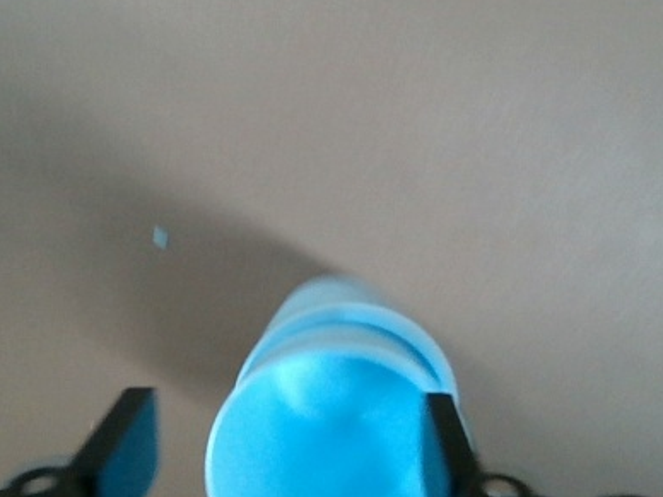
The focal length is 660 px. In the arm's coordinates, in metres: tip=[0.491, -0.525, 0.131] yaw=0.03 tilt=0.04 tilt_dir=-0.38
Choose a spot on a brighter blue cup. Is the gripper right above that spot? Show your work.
Brighter blue cup: pixel (315, 446)
Spot straight below the gripper: (296, 313)
Offset right in the picture ≈ 0.007 m
Offset up in the picture ≈ -0.045 m
Picture right, in the arm's axes = (cos(yaw), sin(yaw)) = (cos(0.03), sin(0.03)) = (1.000, 0.030)
Picture up, in the arm's axes = (-sin(yaw), cos(yaw)) = (-0.030, 1.000)
Move = offset right × picture right + offset up × picture up = 0.007 × (1.000, 0.030) + (-0.045) × (-0.030, 1.000) = (0.008, -0.045) m
New position = tip + move = (0.491, -0.525) + (0.008, -0.045) = (0.499, -0.570) m
Length of the move = √(0.008² + (-0.045)²) = 0.046 m
Lined up (within 0.02 m)? 0.046 ≥ 0.02, so no
